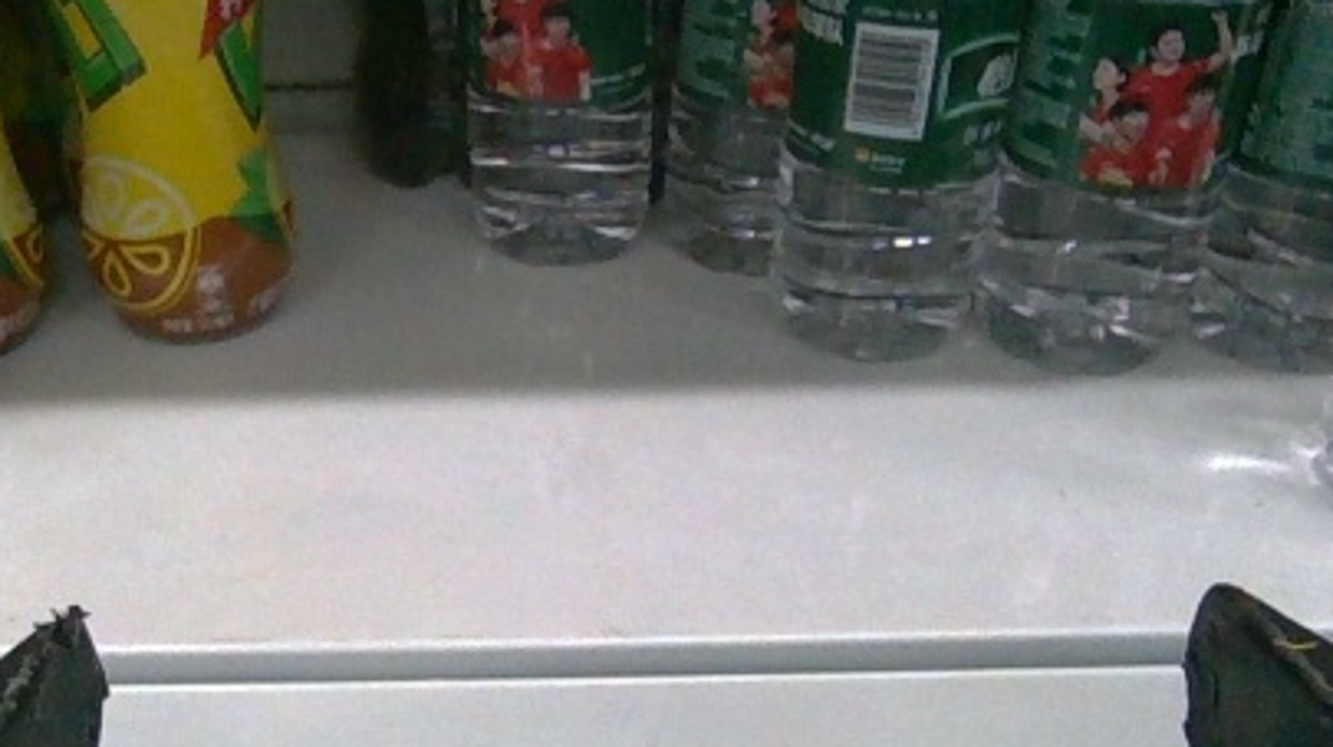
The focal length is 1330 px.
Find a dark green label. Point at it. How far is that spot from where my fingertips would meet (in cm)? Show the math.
Where the fingertips would meet: pixel (630, 679), depth ≈ 10.0 cm
Dark green label: pixel (906, 74), depth ≈ 35.9 cm
Ahead = object depth − fingertip depth = 35.9 − 10.0 = 25.9 cm
Right of the fingertips ≈ 9.8 cm
Down from the fingertips ≈ -10.6 cm
Straight-line distance = √(ahead² + right² + down²) = √(25.9² + 9.8² + (-10.6)²) = 29.7 cm
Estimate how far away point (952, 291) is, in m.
0.40
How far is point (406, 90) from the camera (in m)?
0.50
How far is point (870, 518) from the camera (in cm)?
34.5
